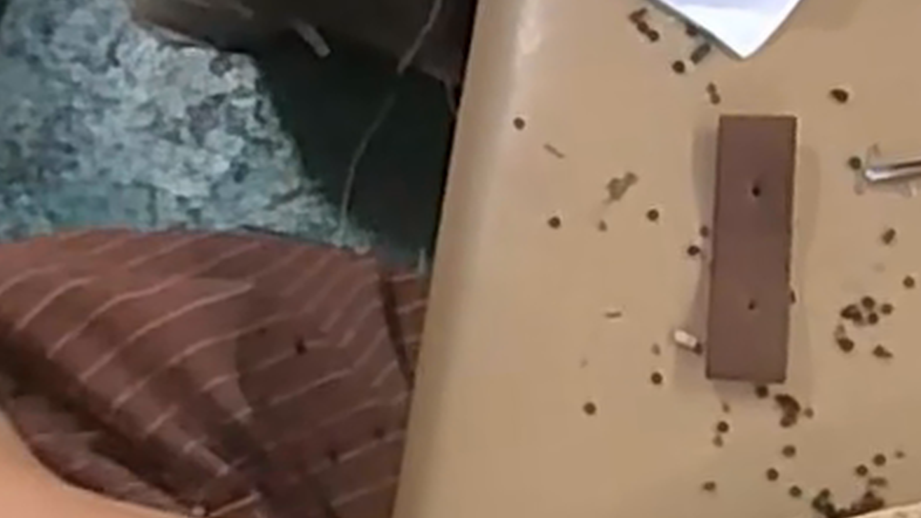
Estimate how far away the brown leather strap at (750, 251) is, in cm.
33.2
